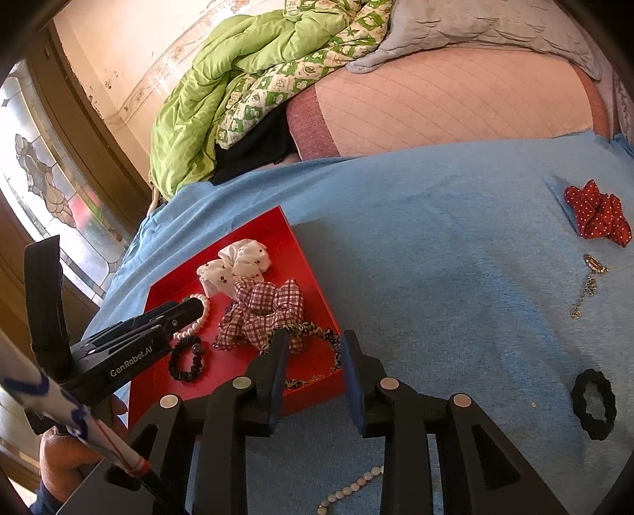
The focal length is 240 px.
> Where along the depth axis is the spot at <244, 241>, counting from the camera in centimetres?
roughly 29.5 centimetres
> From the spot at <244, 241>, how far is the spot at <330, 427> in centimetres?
roughly 23.2 centimetres
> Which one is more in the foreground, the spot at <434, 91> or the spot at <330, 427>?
the spot at <330, 427>
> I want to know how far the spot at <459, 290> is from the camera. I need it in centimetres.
roughly 16.9 centimetres
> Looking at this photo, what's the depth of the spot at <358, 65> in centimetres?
roughly 33.0 centimetres
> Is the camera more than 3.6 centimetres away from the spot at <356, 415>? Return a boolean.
true
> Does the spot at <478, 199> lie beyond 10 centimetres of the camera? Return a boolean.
true
